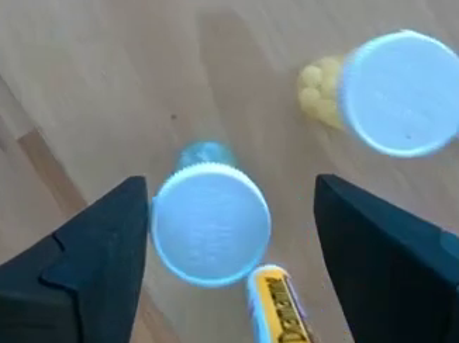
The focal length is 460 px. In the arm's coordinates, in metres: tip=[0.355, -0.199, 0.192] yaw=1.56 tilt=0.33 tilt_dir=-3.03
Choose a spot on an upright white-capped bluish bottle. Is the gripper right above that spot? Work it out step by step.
Upright white-capped bluish bottle: pixel (211, 224)
Spot straight below the gripper: (238, 192)
Gap right in the image ≈ -0.006 m
Gap up in the image ≈ -0.004 m
Image right, in the arm's axes = (cos(yaw), sin(yaw)) = (cos(1.56), sin(1.56)) = (0.011, 1.000)
Image up, in the arm's axes = (-sin(yaw), cos(yaw)) = (-1.000, 0.011)
Move = gap right × image right + gap up × image up = -0.006 × (0.011, 1.000) + (-0.004) × (-1.000, 0.011) = (0.004, -0.006) m
Target = tip + move = (0.355, -0.199) + (0.004, -0.006) = (0.359, -0.205) m
Length of the move = √(0.004² + (-0.006)²) = 0.007 m
Lined up (within 0.02 m)? 0.007 < 0.02, so yes
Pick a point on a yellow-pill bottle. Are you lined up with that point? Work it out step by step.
Yellow-pill bottle: pixel (404, 93)
Spot straight below the gripper: (238, 192)
Gap right in the image ≈ 0.034 m
Gap up in the image ≈ 0.023 m
Image right, in the arm's axes = (cos(yaw), sin(yaw)) = (cos(1.56), sin(1.56)) = (0.011, 1.000)
Image up, in the arm's axes = (-sin(yaw), cos(yaw)) = (-1.000, 0.011)
Move = gap right × image right + gap up × image up = 0.034 × (0.011, 1.000) + 0.023 × (-1.000, 0.011) = (-0.023, 0.034) m
Target = tip + move = (0.355, -0.199) + (-0.023, 0.034) = (0.332, -0.165) m
Length of the move = √((-0.023)² + 0.034²) = 0.041 m
Lined up (within 0.02 m)? 0.041 ≥ 0.02, so no
